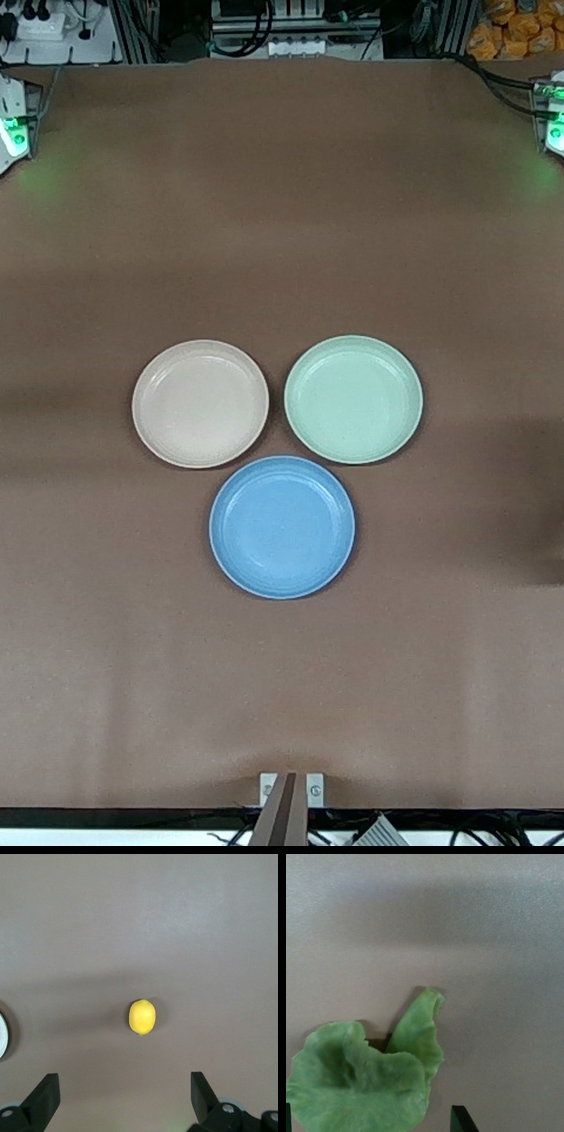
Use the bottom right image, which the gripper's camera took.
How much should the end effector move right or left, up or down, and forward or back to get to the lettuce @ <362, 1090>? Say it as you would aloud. left by seven millimetres, up by thirteen millimetres and forward by thirteen millimetres
